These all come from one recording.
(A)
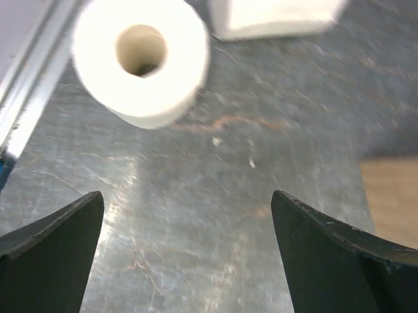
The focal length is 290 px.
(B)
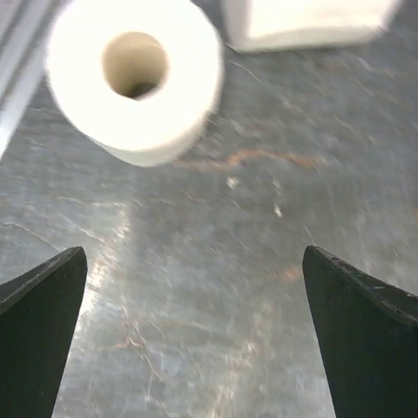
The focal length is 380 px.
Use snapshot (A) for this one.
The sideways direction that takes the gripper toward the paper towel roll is left.
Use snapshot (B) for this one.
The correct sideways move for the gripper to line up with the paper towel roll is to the left.
